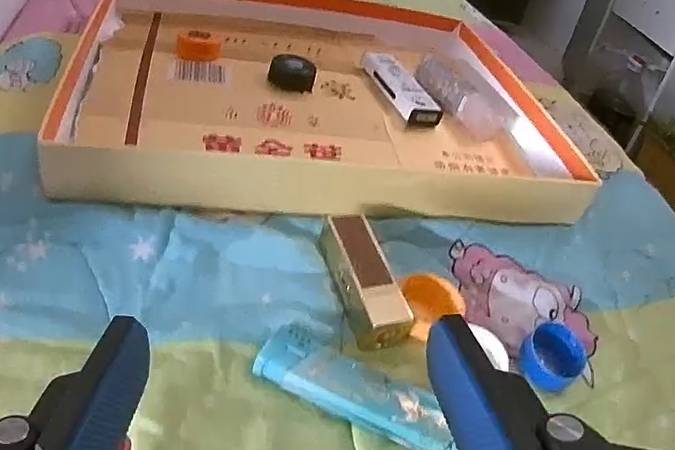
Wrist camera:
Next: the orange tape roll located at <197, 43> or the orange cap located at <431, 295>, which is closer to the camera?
orange cap
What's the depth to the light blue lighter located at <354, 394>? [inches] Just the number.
6.7
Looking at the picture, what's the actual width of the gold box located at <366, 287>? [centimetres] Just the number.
2.4
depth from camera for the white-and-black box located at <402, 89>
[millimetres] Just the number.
335
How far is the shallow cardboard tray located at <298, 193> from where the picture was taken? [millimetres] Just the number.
239
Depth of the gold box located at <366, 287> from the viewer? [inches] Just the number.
7.9
